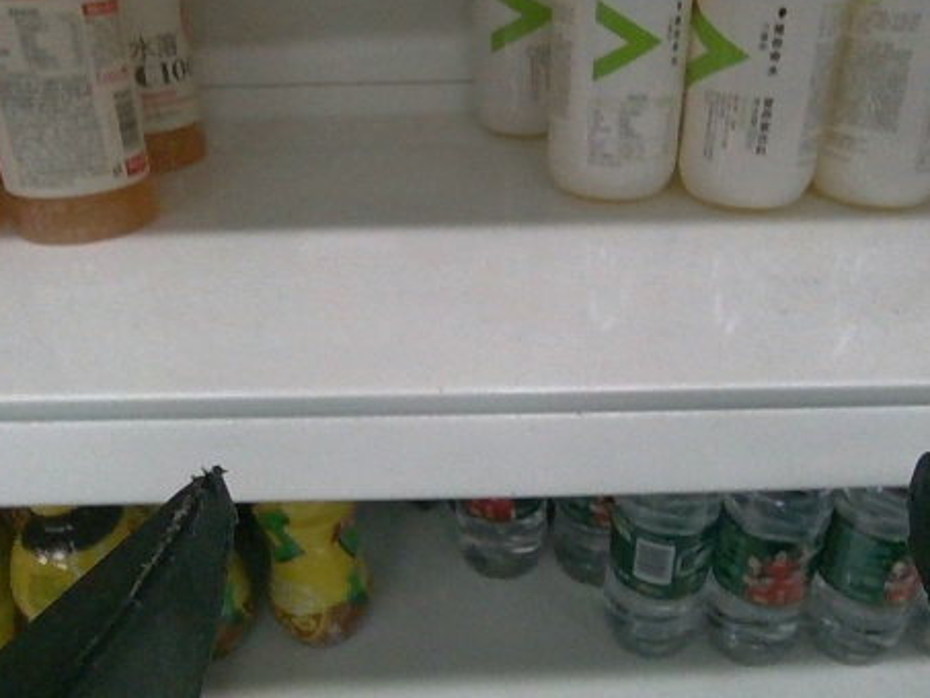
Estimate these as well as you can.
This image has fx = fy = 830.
Q: How far do the fingertips need to slide left or right to match up with the orange drink bottles at pixel (x=44, y=37)? (Unit: m) Roughly is fine. Positive means right.
A: -0.19
Q: Along the approach vector, what's the offset from the TCP to the orange drink bottles at pixel (x=44, y=37)? (Unit: m) Roughly is fine.
A: 0.28
